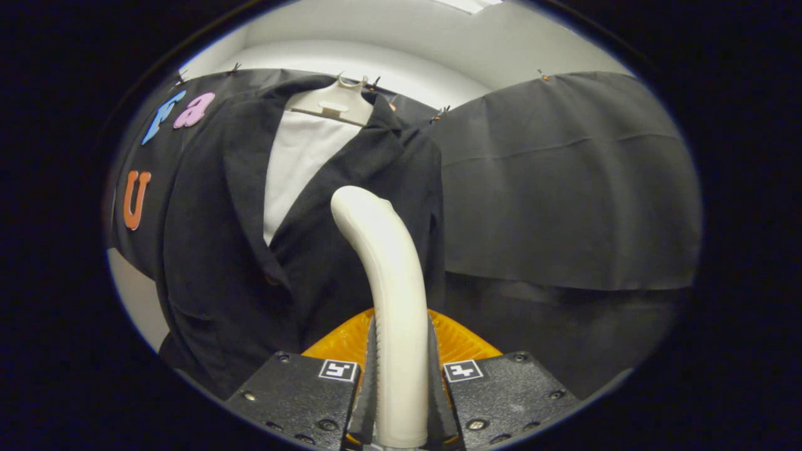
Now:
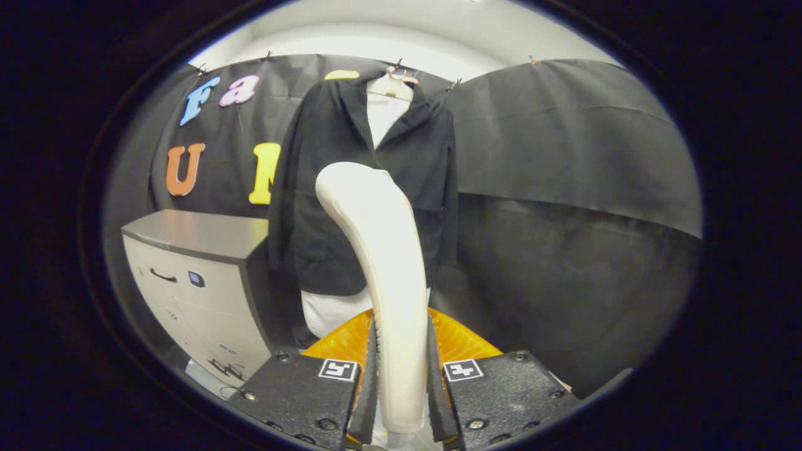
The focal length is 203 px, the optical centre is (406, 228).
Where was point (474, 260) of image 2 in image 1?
hidden
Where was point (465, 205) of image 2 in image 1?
[450, 281]
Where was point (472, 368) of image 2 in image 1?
on the gripper
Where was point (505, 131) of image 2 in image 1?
[513, 177]
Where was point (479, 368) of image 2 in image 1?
on the gripper
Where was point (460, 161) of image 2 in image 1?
[444, 219]
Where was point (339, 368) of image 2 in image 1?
on the gripper
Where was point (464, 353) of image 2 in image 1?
on the gripper
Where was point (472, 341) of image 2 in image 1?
on the gripper
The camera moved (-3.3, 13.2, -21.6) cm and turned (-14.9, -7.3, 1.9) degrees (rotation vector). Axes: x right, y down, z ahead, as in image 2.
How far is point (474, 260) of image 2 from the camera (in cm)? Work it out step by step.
Same point in image 1: hidden, so can't triangulate
Depth: about 75.3 cm
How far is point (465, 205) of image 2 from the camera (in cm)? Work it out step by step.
Same point in image 1: (450, 281)
Lens distortion: too large to triangulate
Depth: about 79.7 cm
